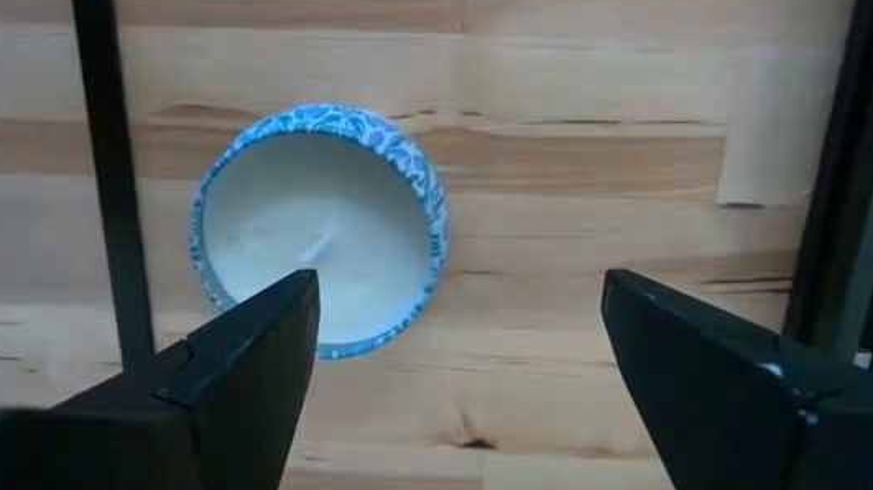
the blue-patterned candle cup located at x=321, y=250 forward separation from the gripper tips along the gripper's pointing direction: 25 mm
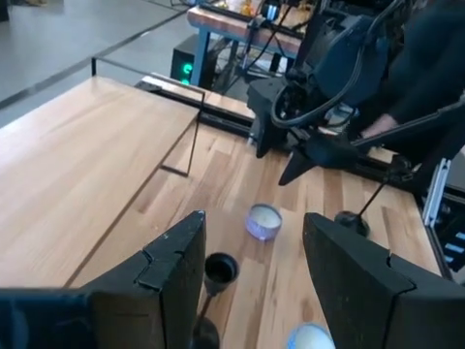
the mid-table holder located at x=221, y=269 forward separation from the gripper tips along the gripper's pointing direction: 146 mm
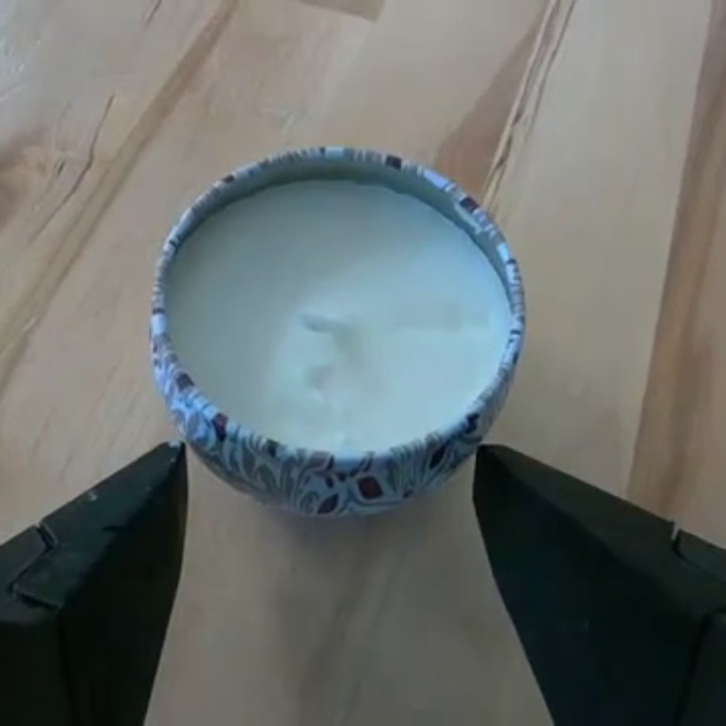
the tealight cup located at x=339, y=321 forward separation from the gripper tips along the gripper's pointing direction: 11 mm
